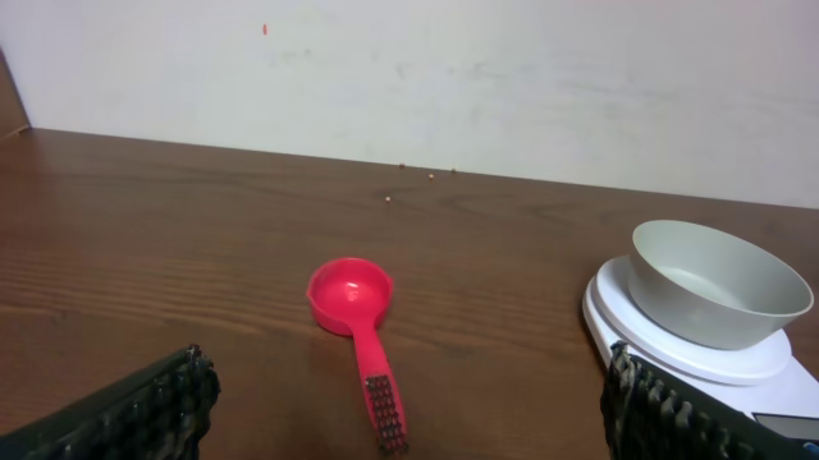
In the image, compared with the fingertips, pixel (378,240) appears higher.
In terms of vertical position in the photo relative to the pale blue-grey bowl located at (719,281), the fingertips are further down.
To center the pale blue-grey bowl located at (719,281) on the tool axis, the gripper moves 26.3 cm right and 12.3 cm down.
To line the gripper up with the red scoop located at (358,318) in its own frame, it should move 3.9 cm left and 11.8 cm down.
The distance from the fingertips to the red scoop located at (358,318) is 21.1 cm.
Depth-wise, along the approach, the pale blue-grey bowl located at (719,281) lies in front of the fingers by 22.8 cm.
